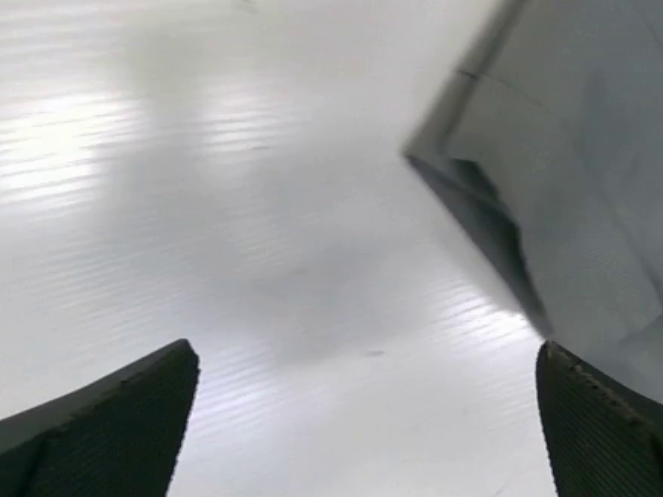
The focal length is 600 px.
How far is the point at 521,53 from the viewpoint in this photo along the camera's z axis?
237mm

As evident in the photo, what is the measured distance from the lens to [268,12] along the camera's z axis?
9.89 inches

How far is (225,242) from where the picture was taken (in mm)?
267

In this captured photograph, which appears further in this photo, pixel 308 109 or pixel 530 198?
pixel 308 109

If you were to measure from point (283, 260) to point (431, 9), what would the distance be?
0.427 feet

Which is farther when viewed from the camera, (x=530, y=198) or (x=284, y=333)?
(x=284, y=333)

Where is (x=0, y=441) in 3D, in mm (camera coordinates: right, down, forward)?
(-47, 28, 87)

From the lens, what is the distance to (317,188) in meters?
0.272

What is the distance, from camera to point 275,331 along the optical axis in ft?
0.924

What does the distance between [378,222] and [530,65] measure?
97 mm

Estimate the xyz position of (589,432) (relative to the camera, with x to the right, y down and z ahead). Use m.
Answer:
(0.047, 0.034, 0.102)

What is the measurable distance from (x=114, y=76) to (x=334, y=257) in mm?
118

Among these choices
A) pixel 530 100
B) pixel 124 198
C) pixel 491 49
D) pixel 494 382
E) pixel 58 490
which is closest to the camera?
pixel 58 490

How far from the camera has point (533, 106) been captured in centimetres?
22.9

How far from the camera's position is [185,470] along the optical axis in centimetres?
28.5

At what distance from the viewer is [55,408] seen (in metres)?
0.102

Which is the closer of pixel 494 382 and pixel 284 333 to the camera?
pixel 284 333

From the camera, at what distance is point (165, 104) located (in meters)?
0.250

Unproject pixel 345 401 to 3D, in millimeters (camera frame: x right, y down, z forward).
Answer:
(7, 78, 299)

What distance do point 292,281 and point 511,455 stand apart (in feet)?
0.562

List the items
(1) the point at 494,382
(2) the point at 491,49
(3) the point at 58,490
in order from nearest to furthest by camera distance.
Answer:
1. (3) the point at 58,490
2. (2) the point at 491,49
3. (1) the point at 494,382

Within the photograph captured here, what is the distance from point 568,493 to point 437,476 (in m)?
0.225

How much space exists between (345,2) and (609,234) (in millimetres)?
152
